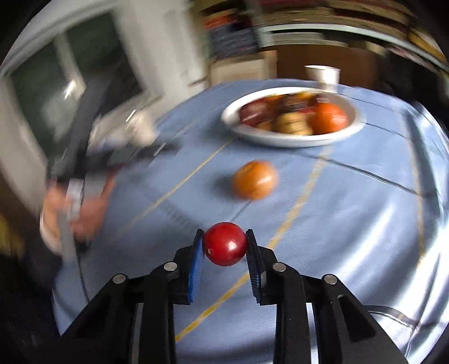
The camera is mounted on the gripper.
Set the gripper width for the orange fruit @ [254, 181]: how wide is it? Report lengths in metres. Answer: Somewhere near 0.048 m.
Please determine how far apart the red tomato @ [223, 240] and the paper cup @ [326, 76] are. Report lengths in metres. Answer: It comes to 0.474 m.
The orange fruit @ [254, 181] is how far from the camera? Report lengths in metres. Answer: 0.169 m.
